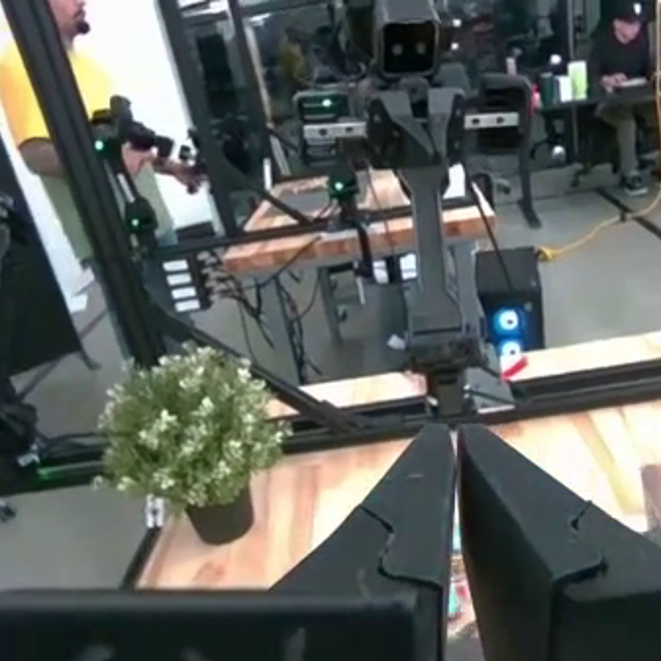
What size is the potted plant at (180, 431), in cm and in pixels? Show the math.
Real span ~ 17.1 cm
Opposite edges: (108, 401), (265, 468)
Apparent span = sqrt((265 - 108)**2 + (468 - 401)**2) = 171 px
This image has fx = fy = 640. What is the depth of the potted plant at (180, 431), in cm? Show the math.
Distance = focal length * real span / apparent span = 640 * 17.1 / 171 = 64.0 cm
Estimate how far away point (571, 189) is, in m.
5.055
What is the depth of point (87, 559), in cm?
196.0
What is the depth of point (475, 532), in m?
0.090
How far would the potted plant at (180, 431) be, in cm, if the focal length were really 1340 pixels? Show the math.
Distance = focal length * real span / apparent span = 1340 * 17.1 / 171 = 134.0 cm
